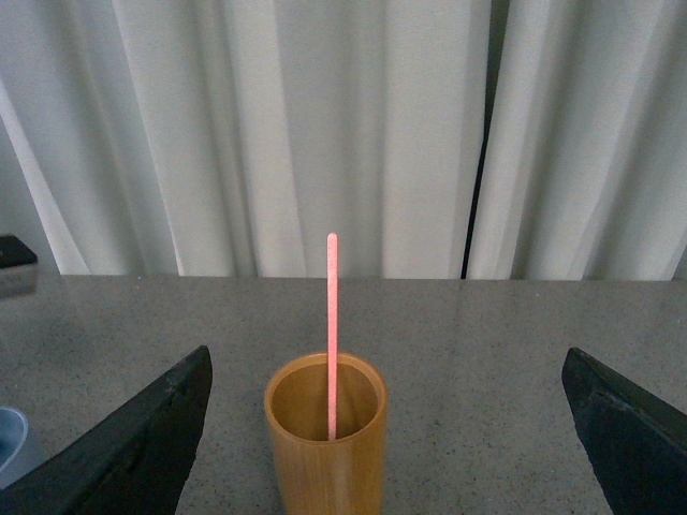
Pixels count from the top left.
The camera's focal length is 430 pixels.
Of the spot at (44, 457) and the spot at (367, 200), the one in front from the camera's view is the spot at (44, 457).
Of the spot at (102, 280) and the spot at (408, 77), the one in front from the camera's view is the spot at (408, 77).
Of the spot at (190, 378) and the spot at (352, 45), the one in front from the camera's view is the spot at (190, 378).
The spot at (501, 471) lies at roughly 14.6 inches from the camera.
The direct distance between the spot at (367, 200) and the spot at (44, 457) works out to 18.2 inches.
